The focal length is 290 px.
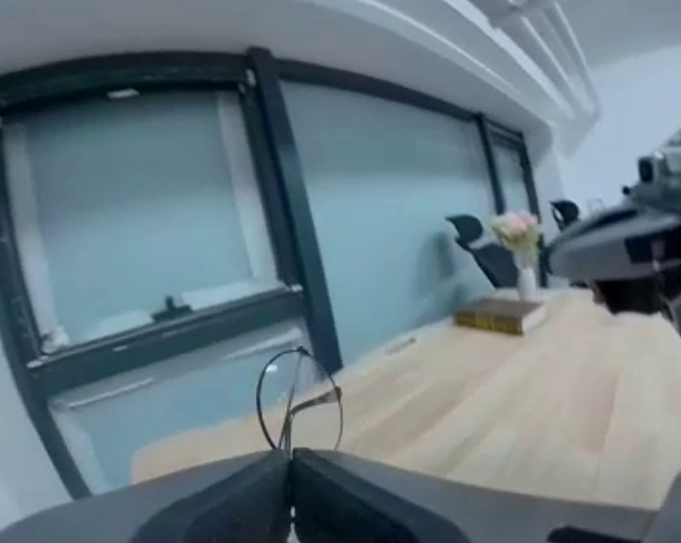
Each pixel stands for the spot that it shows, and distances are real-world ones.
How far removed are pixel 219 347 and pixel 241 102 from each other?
0.829 m

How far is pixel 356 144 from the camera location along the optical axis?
1.242 meters

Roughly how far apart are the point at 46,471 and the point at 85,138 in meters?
0.914

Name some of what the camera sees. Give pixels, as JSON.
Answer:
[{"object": "glasses", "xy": [297, 383]}]

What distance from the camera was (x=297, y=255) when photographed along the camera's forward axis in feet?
3.023

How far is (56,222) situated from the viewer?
561 millimetres

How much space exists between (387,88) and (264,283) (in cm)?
114.1

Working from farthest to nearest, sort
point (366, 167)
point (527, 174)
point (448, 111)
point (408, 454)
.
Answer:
1. point (527, 174)
2. point (448, 111)
3. point (366, 167)
4. point (408, 454)

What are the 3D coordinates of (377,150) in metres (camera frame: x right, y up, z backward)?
(0.179, 0.560, -1.322)

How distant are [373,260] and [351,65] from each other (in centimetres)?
84.9

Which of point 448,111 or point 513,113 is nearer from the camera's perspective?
point 448,111

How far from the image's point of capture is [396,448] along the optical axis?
0.360 metres

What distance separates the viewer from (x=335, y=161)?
1.161m

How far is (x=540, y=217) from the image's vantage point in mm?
2536

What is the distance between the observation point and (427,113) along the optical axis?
64.03 inches

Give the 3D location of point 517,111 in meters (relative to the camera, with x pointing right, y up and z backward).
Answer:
(1.320, 1.197, -1.939)

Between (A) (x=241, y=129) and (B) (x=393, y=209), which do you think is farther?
(B) (x=393, y=209)

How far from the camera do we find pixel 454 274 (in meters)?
1.637
